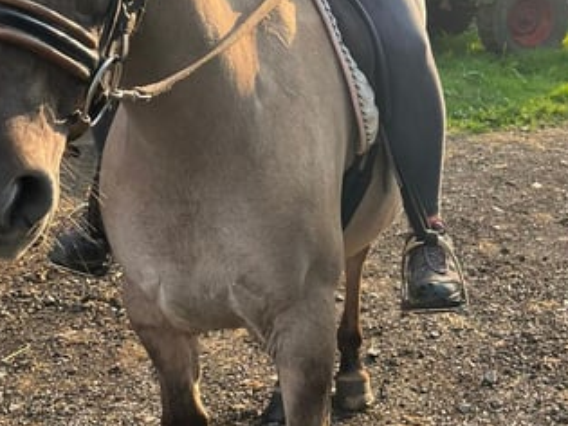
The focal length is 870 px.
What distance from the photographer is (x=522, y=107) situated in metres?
9.34

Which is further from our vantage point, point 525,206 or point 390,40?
point 525,206

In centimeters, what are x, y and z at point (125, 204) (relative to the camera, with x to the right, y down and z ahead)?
(-38, -2, 208)

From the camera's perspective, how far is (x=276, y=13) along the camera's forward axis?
2123 millimetres

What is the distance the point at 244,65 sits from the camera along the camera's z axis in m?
1.94

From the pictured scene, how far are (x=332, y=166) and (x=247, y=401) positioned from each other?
5.80ft

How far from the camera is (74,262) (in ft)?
8.73

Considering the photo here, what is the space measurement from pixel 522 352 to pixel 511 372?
0.75ft

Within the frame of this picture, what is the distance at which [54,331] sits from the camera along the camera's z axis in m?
4.28

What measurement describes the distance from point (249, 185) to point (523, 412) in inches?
85.1

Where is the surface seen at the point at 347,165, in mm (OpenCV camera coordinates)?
(177, -135, 2417)

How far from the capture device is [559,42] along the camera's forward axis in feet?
43.7

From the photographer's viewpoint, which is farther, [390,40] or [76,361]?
[76,361]

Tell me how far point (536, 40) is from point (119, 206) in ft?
39.6

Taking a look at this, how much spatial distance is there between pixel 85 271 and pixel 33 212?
1.44 metres

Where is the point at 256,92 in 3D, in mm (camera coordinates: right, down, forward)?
(-61, -273, 1965)

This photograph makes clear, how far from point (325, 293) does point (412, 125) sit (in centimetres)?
74

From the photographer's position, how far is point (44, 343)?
4.14 meters

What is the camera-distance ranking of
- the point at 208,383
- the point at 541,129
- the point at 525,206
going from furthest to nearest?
the point at 541,129, the point at 525,206, the point at 208,383

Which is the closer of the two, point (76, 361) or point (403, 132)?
point (403, 132)

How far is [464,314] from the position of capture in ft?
15.0

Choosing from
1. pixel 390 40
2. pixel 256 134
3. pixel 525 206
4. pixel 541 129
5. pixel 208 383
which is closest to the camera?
pixel 256 134

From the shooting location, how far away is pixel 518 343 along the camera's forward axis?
4.23 metres
